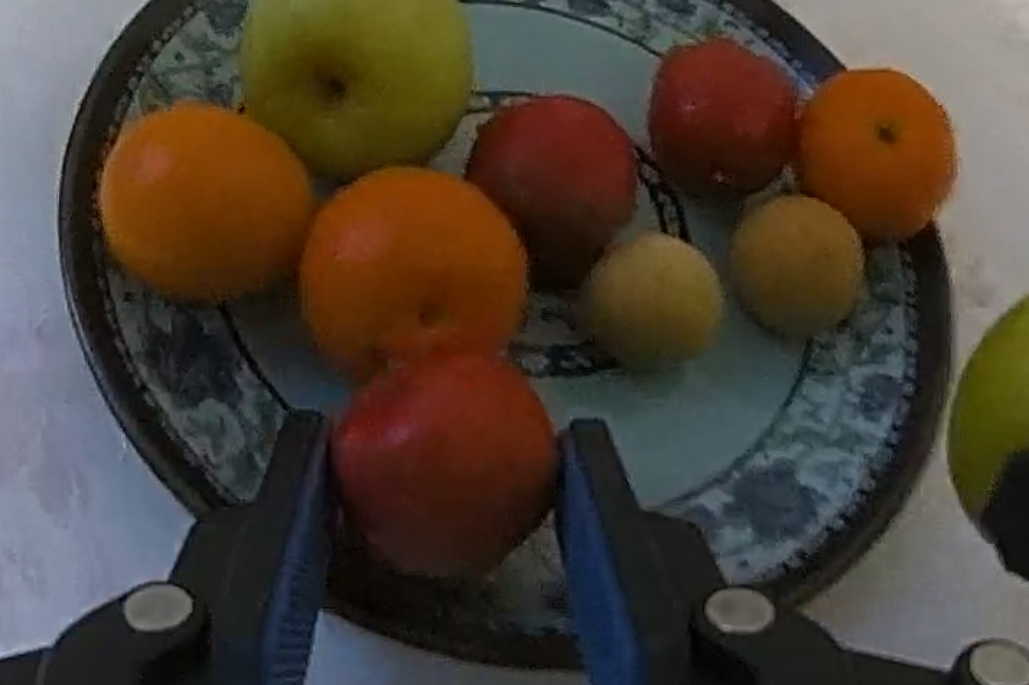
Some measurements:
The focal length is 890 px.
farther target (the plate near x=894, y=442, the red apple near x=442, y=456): The plate.
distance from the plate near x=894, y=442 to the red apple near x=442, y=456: 9.3 centimetres.
